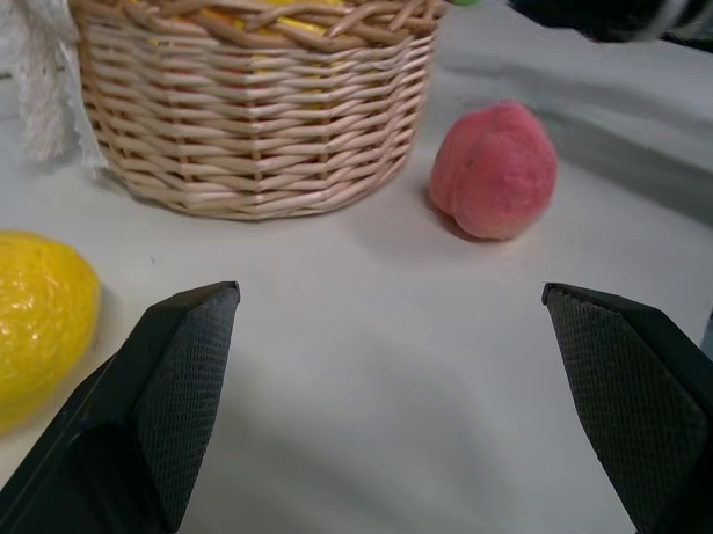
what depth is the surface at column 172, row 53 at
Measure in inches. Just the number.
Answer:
7.0
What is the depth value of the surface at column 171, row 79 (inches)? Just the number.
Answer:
7.2
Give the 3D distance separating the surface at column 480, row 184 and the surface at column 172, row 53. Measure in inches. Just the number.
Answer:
5.7
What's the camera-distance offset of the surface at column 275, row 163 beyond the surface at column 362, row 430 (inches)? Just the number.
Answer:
2.4
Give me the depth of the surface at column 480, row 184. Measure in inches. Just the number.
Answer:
8.6
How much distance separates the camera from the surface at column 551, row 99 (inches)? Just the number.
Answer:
16.1
